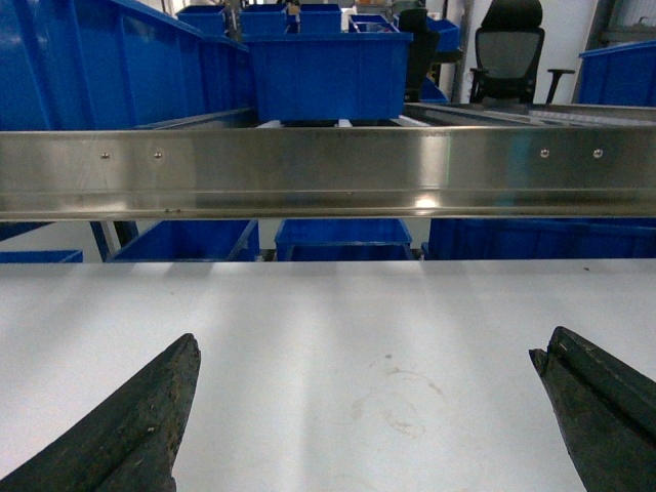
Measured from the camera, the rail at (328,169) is forty-five centimetres away.
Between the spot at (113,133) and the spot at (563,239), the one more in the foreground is the spot at (113,133).
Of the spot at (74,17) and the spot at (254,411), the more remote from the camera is the spot at (74,17).
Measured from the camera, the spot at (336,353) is forty centimetres away.
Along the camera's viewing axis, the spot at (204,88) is eighty-three centimetres out.
